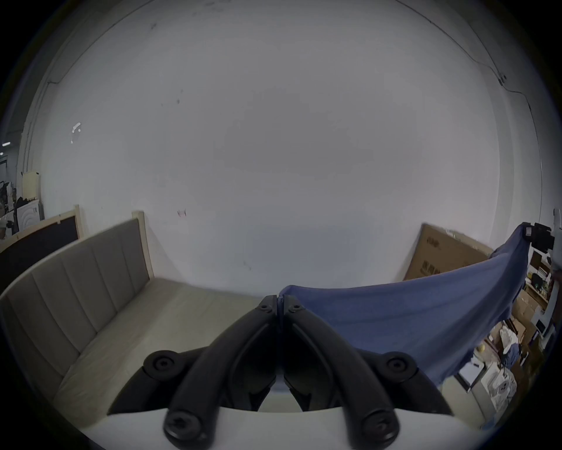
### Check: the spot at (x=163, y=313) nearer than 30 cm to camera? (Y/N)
N.

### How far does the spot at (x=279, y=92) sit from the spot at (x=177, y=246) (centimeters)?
Roughly 86.7 cm.

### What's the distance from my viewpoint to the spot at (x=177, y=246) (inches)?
About 29.0 in.

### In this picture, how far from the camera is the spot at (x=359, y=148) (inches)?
Its depth is about 24.5 in.

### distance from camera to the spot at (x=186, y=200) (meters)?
Looks like 0.677 m.

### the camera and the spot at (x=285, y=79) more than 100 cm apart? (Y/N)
N.

